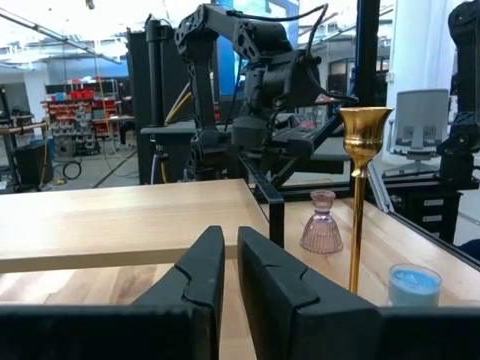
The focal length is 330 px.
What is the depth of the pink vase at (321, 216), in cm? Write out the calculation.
True span ≈ 11.6 cm
Edge pixels: (321, 190), (321, 253)
Apparent span = 253 − 190 = 63 px
Depth = focal length × true span ÷ apparent span = 330 × 11.6 ÷ 63 = 60.8 cm
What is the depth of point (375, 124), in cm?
23.5
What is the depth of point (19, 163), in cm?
345.4
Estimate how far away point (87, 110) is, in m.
4.244
